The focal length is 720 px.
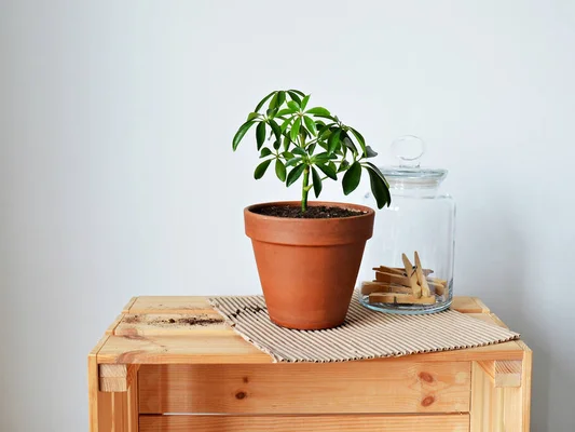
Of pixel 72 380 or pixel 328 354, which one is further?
pixel 72 380

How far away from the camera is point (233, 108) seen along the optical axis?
1466 millimetres

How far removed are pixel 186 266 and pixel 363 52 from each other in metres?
0.57

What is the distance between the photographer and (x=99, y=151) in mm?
1460

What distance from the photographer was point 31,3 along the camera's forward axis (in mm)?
1430

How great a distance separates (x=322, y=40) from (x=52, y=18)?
0.54 meters

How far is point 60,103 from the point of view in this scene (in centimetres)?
145

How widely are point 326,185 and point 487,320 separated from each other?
1.49 feet

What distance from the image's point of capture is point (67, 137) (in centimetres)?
146

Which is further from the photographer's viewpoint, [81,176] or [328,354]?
[81,176]

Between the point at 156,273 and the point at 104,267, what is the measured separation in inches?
4.3

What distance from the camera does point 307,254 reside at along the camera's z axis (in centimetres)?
106

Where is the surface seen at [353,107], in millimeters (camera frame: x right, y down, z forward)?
(134, -221, 1473)

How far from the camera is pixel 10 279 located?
148cm

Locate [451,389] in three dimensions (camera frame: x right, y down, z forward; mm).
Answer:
(312, 329, 1373)

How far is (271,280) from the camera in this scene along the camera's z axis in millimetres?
1103

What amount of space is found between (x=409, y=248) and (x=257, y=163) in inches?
14.6

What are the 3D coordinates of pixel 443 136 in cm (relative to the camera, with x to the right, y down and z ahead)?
(32, -16, 149)

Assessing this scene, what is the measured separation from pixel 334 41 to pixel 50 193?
2.15ft

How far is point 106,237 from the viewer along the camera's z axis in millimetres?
1483
